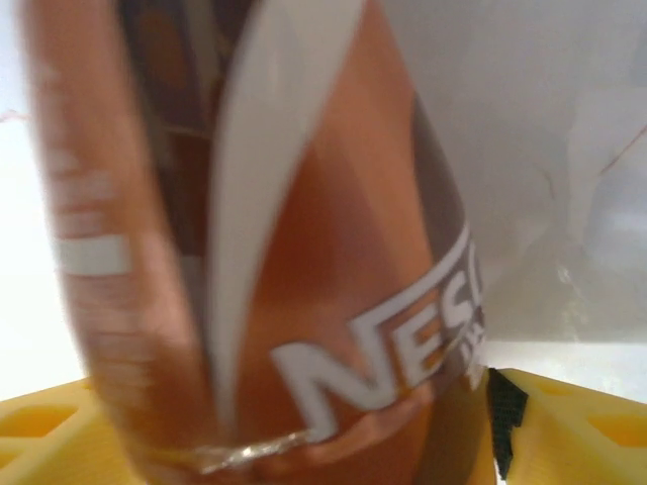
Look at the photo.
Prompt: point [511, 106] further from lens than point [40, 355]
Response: no

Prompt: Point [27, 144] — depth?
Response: 91 mm, roughly.

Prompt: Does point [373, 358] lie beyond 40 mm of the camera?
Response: yes

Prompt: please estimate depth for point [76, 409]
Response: 70 mm from the camera.

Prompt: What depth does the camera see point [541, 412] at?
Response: The depth is 71 mm.

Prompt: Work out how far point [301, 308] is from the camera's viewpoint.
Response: Around 57 mm.

